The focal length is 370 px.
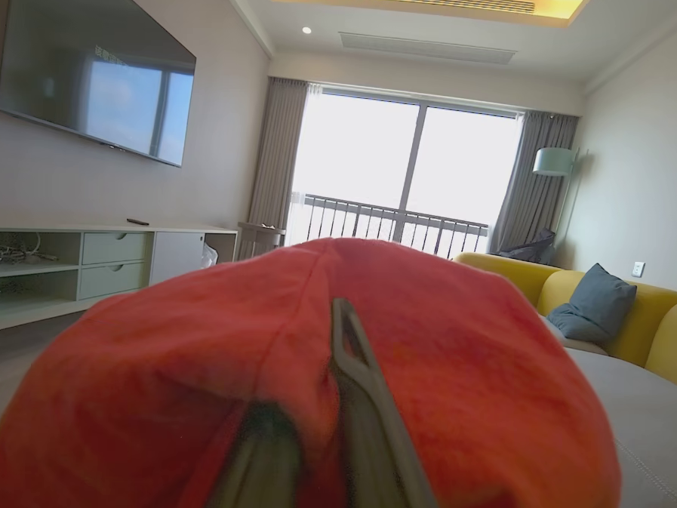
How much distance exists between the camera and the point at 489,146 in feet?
11.809

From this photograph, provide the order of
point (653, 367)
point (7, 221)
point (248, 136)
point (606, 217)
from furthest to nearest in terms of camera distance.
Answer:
point (248, 136) → point (606, 217) → point (653, 367) → point (7, 221)

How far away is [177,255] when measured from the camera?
80.56 inches

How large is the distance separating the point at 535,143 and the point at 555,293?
5.246 ft

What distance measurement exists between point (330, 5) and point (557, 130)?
2209 millimetres

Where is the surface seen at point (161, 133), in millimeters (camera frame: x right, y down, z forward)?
(-1032, -702, 2146)

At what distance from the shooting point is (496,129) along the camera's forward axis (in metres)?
3.581

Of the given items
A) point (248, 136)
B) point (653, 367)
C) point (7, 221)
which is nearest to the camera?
point (7, 221)

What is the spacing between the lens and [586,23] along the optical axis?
8.337ft

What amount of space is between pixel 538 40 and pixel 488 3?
48.3 centimetres

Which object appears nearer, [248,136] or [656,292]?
[656,292]

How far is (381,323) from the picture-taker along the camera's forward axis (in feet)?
0.344

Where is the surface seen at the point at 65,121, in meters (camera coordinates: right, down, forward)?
(-1.167, -0.565, 1.531)

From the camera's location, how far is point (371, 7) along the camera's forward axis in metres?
2.835

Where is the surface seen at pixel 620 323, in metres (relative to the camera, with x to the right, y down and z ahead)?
(1.190, 0.294, 1.626)

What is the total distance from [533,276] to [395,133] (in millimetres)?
1885

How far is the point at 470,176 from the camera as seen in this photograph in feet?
11.947

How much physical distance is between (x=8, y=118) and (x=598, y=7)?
10.700 feet

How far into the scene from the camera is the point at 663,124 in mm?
2202

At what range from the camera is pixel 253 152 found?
3.599m

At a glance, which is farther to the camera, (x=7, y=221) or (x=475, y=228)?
(x=475, y=228)

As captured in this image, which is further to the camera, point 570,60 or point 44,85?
point 570,60

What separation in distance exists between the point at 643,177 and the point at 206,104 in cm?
288.5
